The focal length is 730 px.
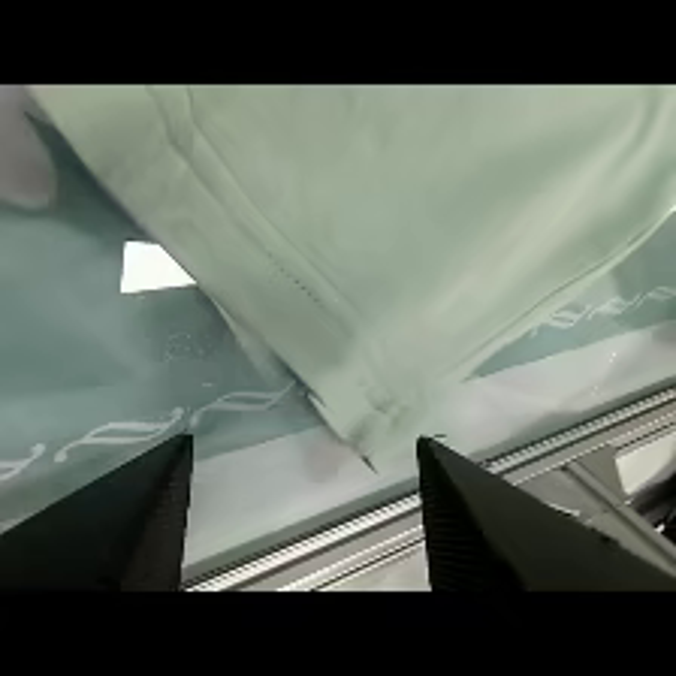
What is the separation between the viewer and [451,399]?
0.28m

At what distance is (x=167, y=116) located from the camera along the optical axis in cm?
14.3

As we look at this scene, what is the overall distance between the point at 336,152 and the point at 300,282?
3.6 centimetres

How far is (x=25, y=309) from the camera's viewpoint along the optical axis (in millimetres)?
151

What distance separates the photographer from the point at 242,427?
21.4cm

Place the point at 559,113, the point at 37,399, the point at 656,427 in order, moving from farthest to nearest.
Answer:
the point at 656,427, the point at 559,113, the point at 37,399

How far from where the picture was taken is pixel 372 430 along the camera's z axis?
255mm

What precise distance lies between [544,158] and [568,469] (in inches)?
7.54

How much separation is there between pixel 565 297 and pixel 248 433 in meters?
0.14

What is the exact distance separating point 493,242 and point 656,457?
1.028 ft

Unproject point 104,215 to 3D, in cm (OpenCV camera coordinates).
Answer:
(-4.3, -2.7, 14.8)

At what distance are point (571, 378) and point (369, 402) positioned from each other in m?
0.13

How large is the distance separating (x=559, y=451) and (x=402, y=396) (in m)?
0.14

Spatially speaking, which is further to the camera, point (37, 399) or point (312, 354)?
point (312, 354)

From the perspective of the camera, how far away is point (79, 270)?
0.499 feet

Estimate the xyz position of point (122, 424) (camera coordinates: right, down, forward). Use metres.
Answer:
(-0.049, 0.019, 0.184)

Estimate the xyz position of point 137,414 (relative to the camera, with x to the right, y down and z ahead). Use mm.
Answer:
(-46, 17, 186)

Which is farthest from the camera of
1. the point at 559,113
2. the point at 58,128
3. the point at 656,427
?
the point at 656,427

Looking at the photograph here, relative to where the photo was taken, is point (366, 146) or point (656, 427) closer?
point (366, 146)

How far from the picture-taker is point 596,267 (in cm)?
27.5

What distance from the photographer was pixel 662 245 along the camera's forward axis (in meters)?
0.30

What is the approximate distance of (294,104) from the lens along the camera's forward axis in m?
0.16

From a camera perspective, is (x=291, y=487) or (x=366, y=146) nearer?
(x=366, y=146)
